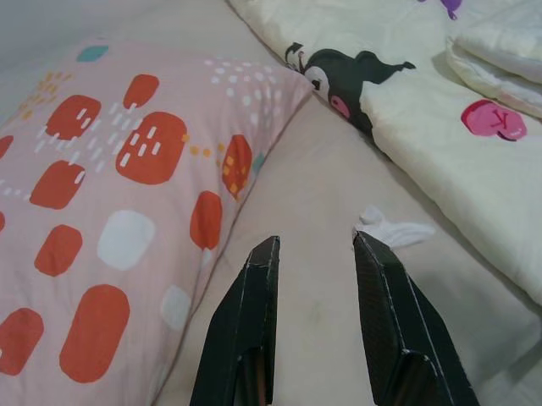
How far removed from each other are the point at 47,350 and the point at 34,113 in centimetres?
28.5

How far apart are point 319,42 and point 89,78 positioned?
332 millimetres

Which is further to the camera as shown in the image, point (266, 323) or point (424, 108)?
point (424, 108)

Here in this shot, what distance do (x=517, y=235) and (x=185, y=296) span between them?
338 millimetres

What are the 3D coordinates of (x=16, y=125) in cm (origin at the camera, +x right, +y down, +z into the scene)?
(-30.7, -9.2, 40.8)

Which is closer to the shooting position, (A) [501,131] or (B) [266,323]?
(B) [266,323]

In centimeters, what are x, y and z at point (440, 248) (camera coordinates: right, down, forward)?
(18.9, 5.2, 39.3)

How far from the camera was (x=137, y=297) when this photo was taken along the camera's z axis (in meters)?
0.30

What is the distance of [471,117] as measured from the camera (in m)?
0.42

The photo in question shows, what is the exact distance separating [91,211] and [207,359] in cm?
30.3

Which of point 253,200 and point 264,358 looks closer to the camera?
point 264,358

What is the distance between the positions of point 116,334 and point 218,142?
215 millimetres

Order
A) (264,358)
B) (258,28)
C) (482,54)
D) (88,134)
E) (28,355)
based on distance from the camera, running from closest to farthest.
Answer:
1. (264,358)
2. (28,355)
3. (88,134)
4. (482,54)
5. (258,28)

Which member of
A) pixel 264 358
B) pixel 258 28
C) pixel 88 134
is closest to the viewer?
pixel 264 358

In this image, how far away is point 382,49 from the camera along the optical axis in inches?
20.21

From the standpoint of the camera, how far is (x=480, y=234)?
368mm

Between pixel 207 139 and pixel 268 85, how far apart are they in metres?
0.14

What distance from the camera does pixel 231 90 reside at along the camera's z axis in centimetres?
42.3

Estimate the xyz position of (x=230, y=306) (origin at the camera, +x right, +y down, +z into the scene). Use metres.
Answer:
(-0.010, 0.024, 0.079)

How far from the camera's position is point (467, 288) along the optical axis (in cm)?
36.8

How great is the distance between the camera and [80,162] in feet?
1.16

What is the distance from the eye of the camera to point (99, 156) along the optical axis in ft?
1.17

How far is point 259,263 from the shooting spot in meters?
0.09
